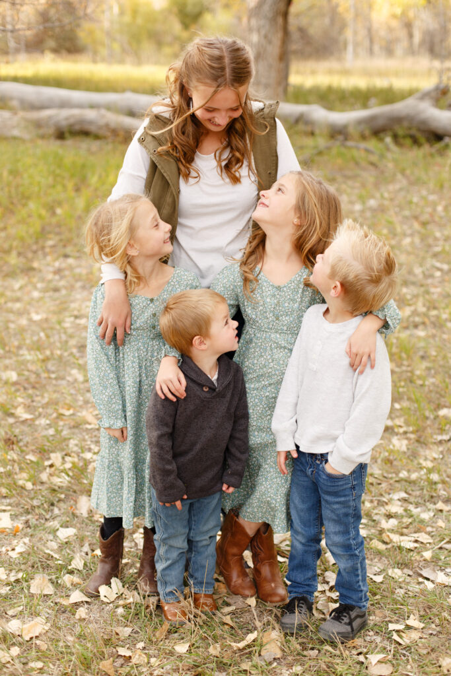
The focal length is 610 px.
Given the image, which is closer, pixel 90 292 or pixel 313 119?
pixel 90 292

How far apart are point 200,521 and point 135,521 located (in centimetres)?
90

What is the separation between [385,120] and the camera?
342 inches

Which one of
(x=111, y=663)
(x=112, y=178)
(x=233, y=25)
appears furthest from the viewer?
(x=233, y=25)

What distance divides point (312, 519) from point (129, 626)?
894 mm

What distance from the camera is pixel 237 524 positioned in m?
2.75

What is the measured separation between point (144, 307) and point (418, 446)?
2307mm

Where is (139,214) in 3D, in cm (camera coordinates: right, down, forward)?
(-34, -48, 240)

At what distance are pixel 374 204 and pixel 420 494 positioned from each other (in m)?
4.71

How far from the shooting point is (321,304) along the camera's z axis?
246 centimetres

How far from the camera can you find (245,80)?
235 centimetres

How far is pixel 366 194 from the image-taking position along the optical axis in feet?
24.7

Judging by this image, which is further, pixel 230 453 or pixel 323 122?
pixel 323 122

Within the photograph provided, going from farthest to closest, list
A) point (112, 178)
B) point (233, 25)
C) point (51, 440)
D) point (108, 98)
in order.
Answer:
point (233, 25) > point (108, 98) > point (112, 178) > point (51, 440)

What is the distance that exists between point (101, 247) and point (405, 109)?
7395mm

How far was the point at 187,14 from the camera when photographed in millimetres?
30906

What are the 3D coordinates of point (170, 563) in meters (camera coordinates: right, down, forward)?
(-0.23, 0.94, 2.54)

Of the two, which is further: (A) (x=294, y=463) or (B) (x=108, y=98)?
(B) (x=108, y=98)

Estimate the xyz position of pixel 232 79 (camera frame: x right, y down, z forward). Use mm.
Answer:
(28, -983, 2318)

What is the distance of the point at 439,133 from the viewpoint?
8344mm

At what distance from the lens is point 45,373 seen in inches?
189

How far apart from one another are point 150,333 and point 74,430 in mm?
1894

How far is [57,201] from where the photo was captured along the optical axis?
297 inches
